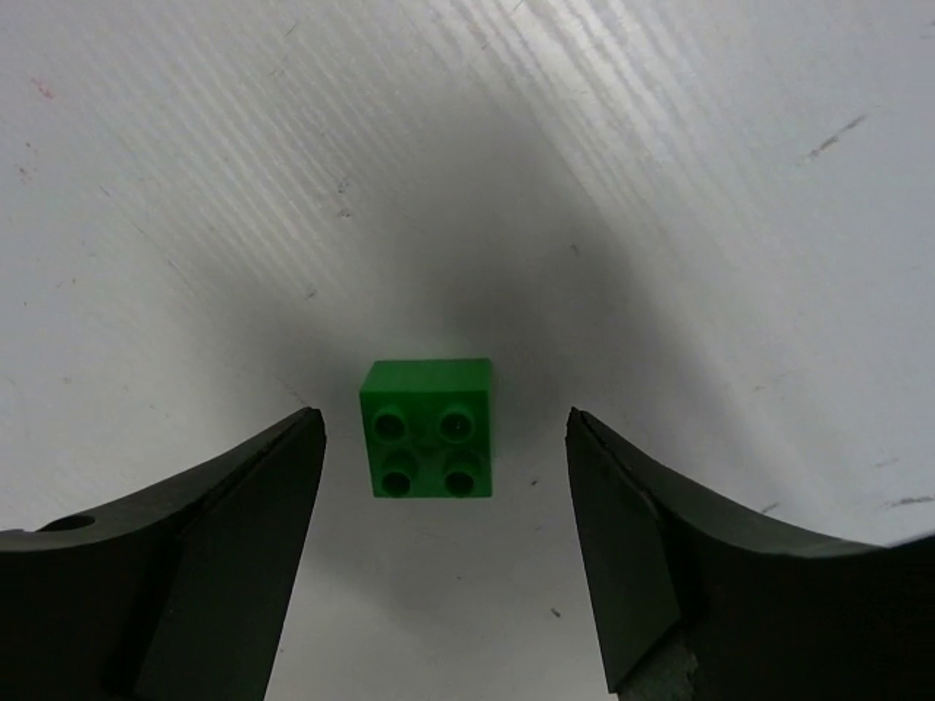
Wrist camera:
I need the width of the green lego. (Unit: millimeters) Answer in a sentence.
The true width of the green lego is 31 mm.
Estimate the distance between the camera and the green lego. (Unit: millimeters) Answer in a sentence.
The image puts the green lego at a depth of 142 mm.
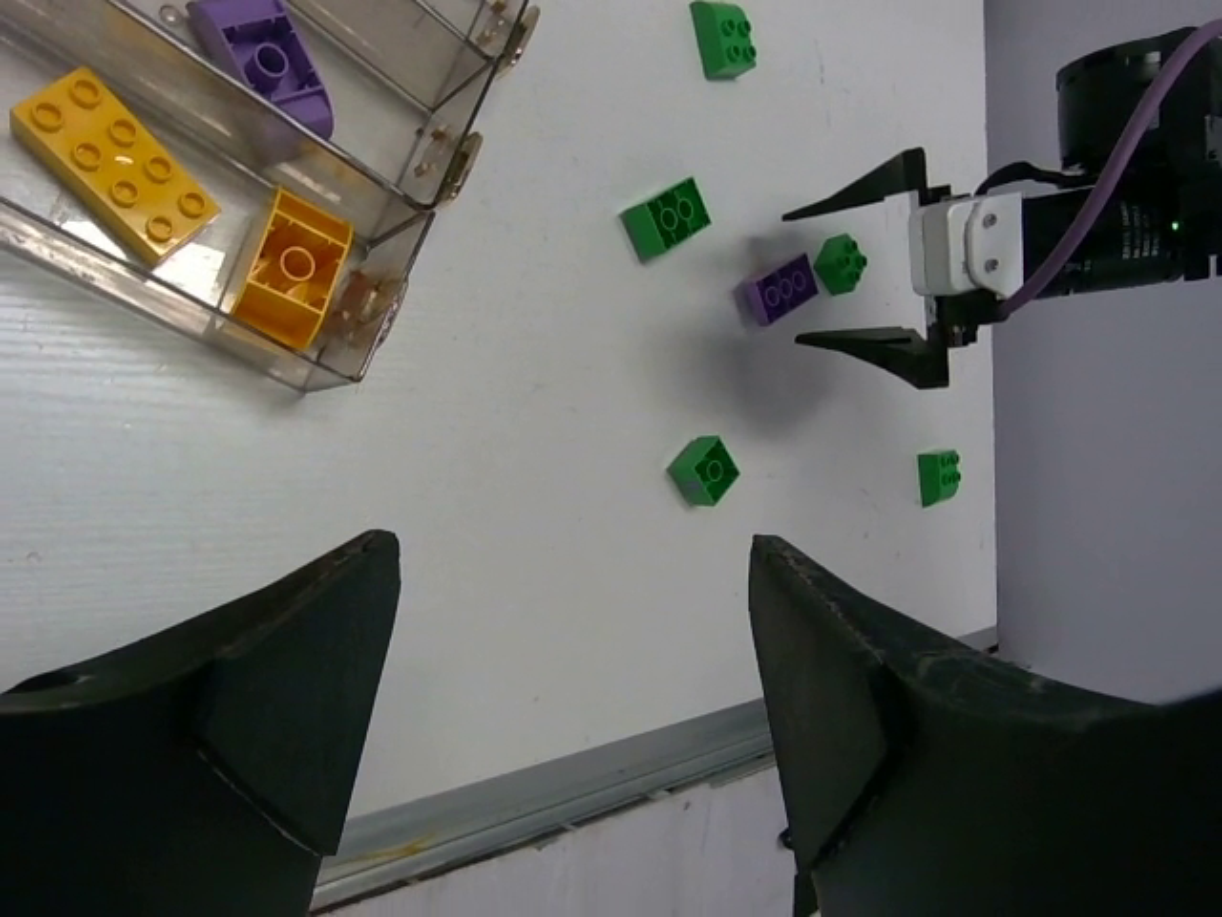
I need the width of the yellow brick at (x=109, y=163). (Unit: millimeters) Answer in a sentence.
The true width of the yellow brick at (x=109, y=163) is 35 mm.
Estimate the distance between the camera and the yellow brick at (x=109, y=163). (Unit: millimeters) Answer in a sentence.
The image puts the yellow brick at (x=109, y=163) at a depth of 273 mm.
